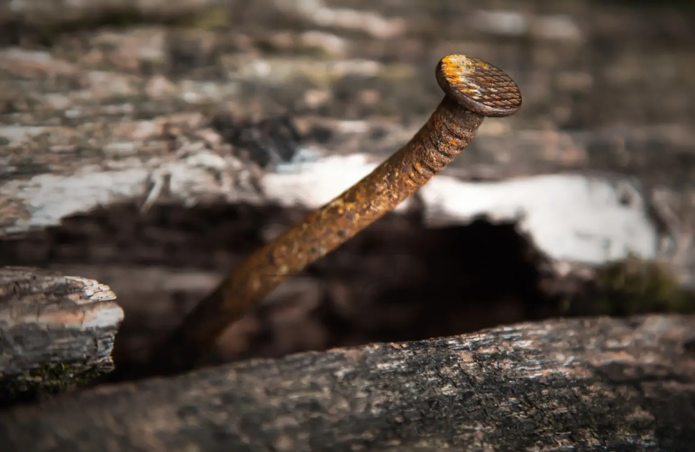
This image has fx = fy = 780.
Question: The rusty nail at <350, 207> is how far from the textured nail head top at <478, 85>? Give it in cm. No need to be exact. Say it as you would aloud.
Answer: Two centimetres

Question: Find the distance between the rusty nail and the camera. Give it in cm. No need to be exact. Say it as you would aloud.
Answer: Eight centimetres

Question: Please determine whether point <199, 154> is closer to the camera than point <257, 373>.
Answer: No

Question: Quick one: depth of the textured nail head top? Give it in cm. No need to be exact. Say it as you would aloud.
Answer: Seven centimetres

